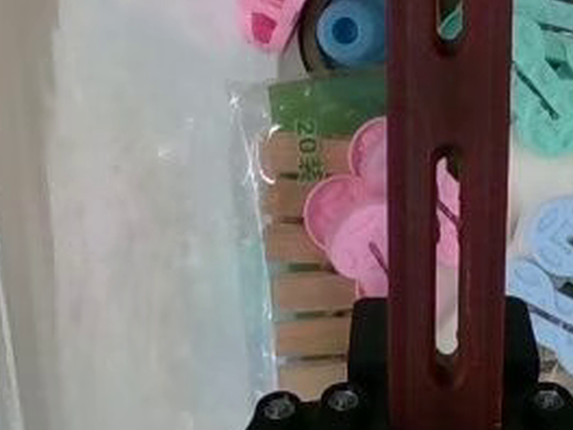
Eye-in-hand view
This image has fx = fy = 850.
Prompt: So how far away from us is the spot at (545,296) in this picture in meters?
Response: 0.258 meters.

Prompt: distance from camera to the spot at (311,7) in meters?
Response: 0.266 meters.

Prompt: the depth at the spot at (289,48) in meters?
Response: 0.280 meters.

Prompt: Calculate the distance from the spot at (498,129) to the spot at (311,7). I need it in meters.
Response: 0.141 meters.

